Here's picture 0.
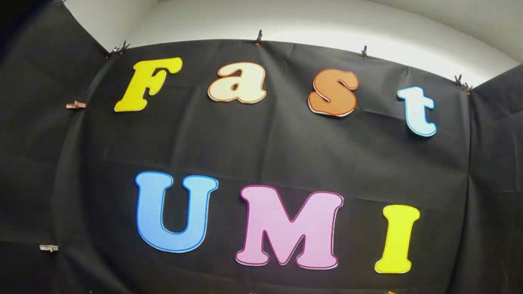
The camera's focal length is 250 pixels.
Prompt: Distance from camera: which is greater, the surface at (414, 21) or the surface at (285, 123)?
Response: surface at (414, 21)

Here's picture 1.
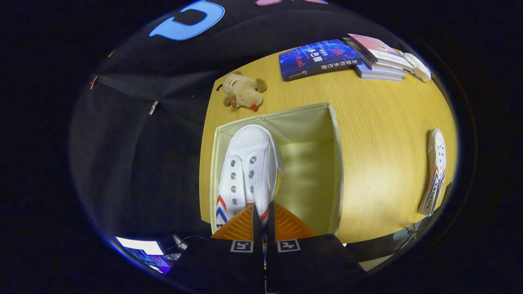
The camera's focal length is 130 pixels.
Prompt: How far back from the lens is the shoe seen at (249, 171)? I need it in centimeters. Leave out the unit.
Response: 14.9

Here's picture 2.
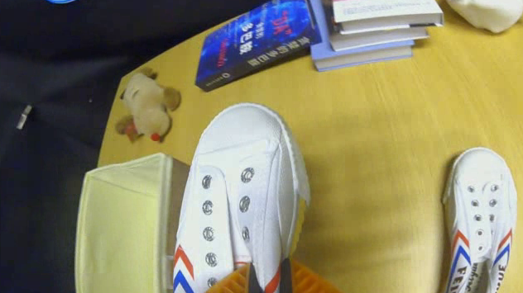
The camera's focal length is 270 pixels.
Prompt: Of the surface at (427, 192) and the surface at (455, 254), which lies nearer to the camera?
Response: surface at (455, 254)

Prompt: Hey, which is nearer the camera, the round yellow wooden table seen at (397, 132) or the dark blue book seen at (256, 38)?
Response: round yellow wooden table

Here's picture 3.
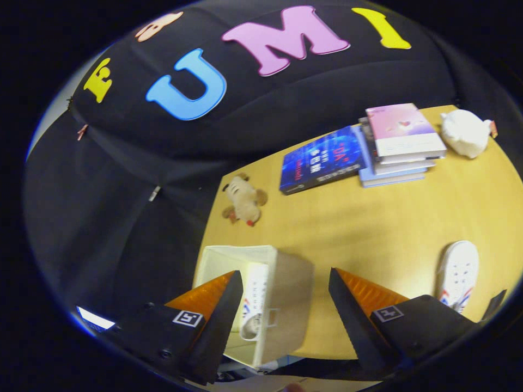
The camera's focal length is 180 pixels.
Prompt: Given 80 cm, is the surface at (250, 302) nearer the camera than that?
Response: yes

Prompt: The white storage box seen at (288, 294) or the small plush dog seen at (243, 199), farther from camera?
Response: small plush dog

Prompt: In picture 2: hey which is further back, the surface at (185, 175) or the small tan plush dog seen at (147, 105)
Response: small tan plush dog seen at (147, 105)

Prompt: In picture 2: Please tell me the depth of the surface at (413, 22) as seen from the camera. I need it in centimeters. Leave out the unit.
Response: 30.5

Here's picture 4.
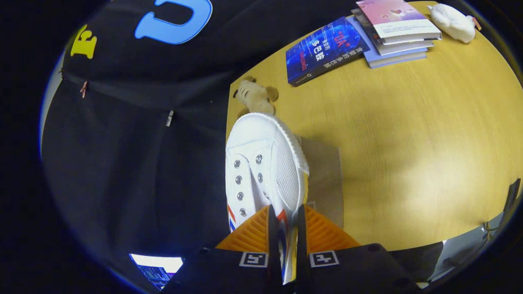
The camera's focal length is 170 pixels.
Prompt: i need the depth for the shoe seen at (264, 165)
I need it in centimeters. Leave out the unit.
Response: 14.1

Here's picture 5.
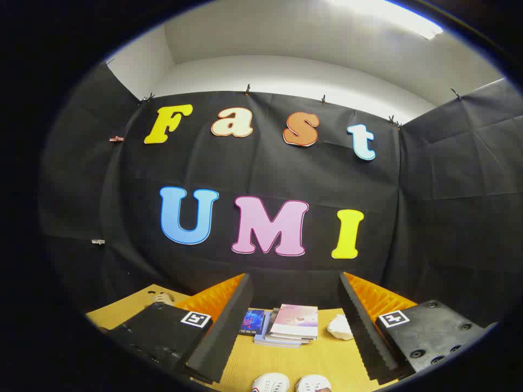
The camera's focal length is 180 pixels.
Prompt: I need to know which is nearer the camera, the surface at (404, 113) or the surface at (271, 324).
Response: surface at (271, 324)

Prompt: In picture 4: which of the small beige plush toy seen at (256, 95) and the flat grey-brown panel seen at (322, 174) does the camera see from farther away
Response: small beige plush toy

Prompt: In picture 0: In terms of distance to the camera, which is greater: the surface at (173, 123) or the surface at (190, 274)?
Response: surface at (173, 123)

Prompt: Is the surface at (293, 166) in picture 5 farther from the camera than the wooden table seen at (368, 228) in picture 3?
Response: yes

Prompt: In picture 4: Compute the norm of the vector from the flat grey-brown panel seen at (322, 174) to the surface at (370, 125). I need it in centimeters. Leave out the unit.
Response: 17.1

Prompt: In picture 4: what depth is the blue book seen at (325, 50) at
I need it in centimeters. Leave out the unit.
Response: 35.8

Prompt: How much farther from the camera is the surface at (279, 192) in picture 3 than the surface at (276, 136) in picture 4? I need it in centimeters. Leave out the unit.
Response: 44.4

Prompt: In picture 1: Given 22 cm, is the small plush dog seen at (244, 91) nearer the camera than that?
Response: no

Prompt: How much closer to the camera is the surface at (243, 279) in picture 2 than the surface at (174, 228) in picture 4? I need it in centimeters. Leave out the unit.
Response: 66.4

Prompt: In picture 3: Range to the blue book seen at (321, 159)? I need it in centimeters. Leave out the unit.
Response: 46.7

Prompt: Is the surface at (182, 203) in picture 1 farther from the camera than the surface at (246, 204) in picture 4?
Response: yes

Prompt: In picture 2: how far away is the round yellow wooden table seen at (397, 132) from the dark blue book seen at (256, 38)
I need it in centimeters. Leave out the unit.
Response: 31.0

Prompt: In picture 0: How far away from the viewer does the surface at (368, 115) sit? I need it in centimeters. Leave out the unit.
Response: 90.4

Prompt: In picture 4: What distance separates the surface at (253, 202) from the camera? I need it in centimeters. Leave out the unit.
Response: 13.8

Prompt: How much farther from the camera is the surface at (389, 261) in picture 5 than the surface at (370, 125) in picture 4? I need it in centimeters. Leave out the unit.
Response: 45.7

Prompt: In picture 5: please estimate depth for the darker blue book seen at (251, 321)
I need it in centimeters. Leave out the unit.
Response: 51.2

